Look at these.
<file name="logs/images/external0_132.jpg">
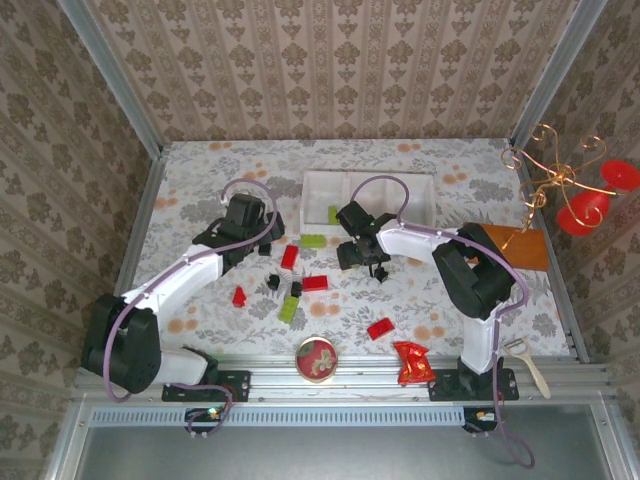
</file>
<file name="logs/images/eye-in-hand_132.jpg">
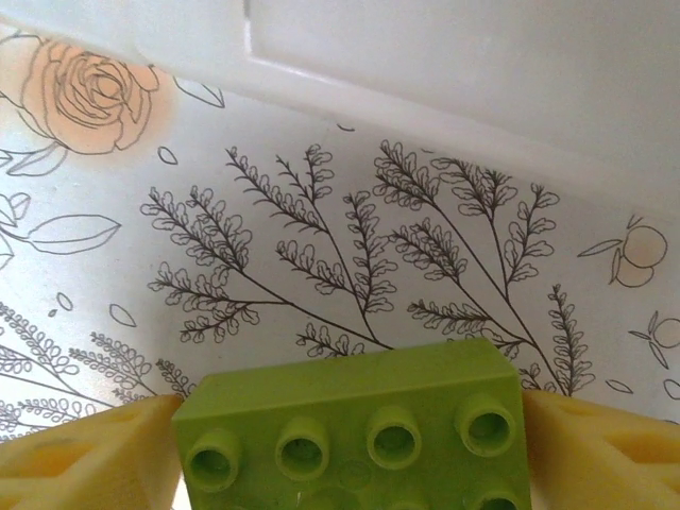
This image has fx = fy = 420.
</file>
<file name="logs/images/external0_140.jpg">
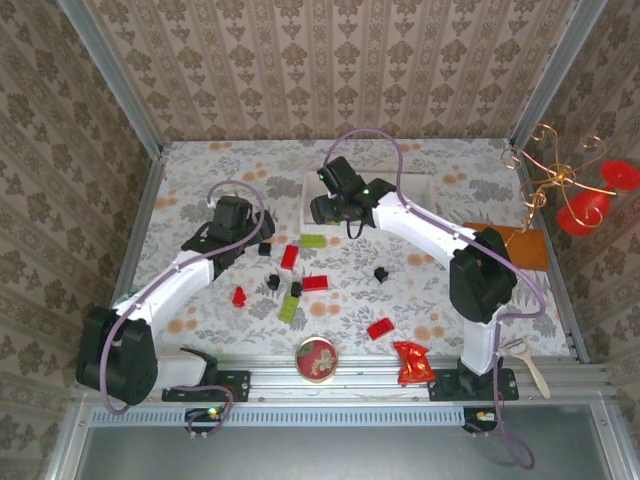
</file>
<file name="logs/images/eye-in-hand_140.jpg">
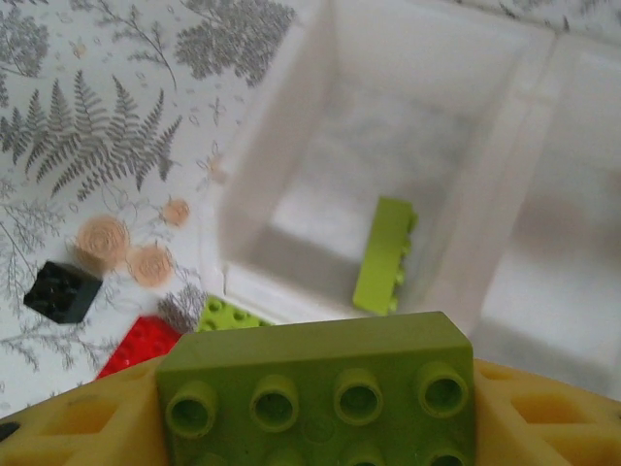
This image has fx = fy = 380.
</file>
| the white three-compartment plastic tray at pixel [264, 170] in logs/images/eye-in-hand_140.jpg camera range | 20.8 centimetres |
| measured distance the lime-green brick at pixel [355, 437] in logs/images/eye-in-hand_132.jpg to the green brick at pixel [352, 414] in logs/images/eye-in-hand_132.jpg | 0.4 centimetres |
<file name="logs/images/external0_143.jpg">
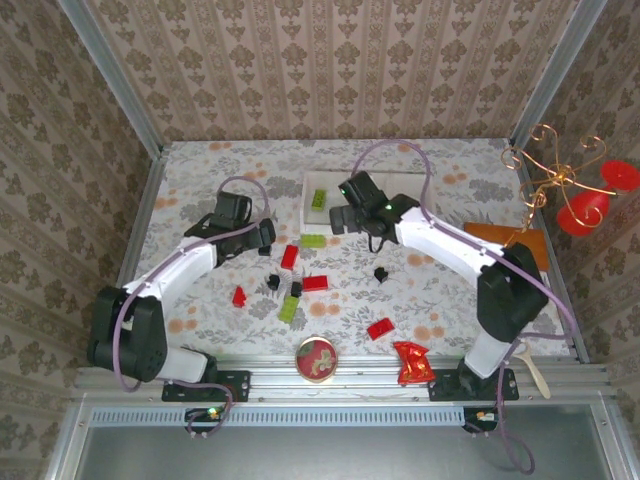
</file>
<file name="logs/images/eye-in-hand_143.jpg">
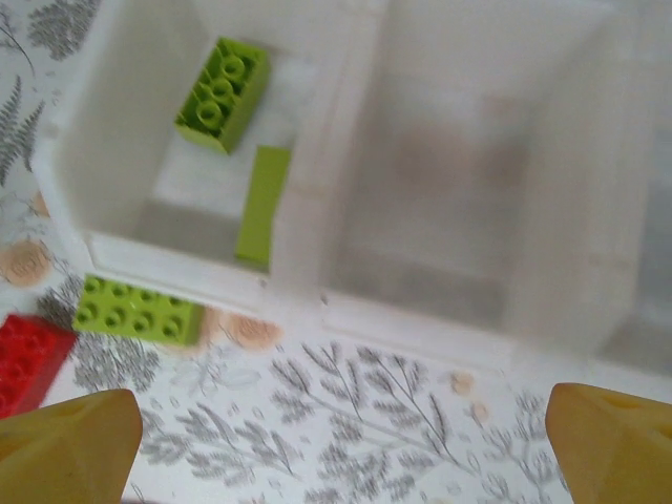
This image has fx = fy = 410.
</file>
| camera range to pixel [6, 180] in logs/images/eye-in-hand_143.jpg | 25.9 centimetres |
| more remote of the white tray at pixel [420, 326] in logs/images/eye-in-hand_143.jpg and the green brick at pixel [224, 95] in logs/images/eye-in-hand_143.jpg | the green brick |
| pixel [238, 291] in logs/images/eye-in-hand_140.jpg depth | 20.7 centimetres |
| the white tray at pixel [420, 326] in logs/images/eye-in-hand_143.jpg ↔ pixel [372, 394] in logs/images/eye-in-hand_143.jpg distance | 6.1 centimetres |
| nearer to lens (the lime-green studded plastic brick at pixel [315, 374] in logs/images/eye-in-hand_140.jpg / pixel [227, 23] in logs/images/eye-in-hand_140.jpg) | the lime-green studded plastic brick at pixel [315, 374] in logs/images/eye-in-hand_140.jpg |
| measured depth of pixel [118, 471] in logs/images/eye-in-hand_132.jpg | 6.7 centimetres |
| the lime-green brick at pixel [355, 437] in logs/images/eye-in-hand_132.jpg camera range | 7.3 centimetres |
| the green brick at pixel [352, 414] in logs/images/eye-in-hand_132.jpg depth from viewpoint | 7.3 centimetres |
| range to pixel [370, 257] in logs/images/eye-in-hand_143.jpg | 23.8 centimetres |
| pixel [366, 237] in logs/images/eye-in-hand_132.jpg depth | 8.8 centimetres |
